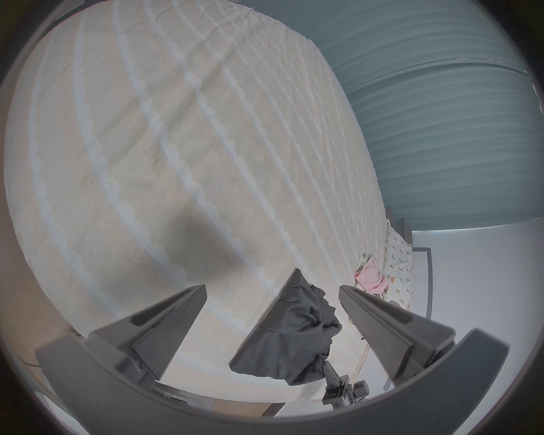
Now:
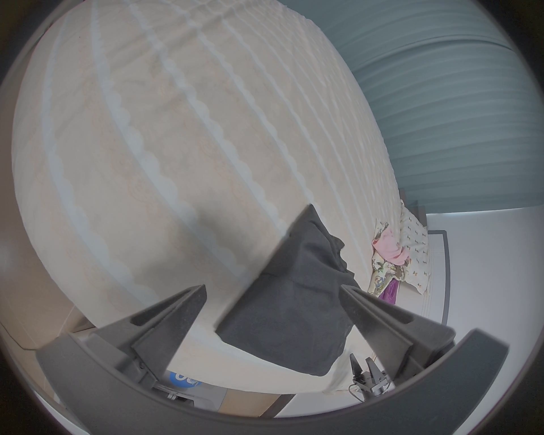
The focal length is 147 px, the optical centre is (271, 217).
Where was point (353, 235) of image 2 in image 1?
[336, 277]
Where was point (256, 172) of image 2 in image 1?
[259, 258]
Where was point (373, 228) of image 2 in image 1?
[356, 263]
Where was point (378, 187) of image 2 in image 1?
[364, 220]
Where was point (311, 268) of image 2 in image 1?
[298, 322]
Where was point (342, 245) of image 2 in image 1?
[325, 295]
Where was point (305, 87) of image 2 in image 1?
[303, 145]
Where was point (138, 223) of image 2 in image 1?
hidden
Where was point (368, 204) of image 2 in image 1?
[353, 243]
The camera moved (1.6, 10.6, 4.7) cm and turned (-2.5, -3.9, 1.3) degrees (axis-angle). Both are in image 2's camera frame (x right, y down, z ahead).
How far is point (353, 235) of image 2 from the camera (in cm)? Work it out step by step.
In image 1: (336, 277)
Lens distortion: too large to triangulate
Estimated depth ~ 33.1 cm
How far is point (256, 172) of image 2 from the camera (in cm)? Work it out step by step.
In image 1: (259, 258)
Lens distortion: small
With the camera's turn undone = (259, 258) rotated by (2.5, 3.9, -1.3) degrees = (270, 251)
Shift in y = 251 - 172 = 79 px
Pixels from centre = 251 - 217 = 34 px
Depth = (focal length * move down - pixels from centre * move ahead) / shift = (147 * 10.6 - 34 * 4.7) / 79 = (1558.2 - 159.8) / 79 = 1398.4 / 79 = 17.7 cm
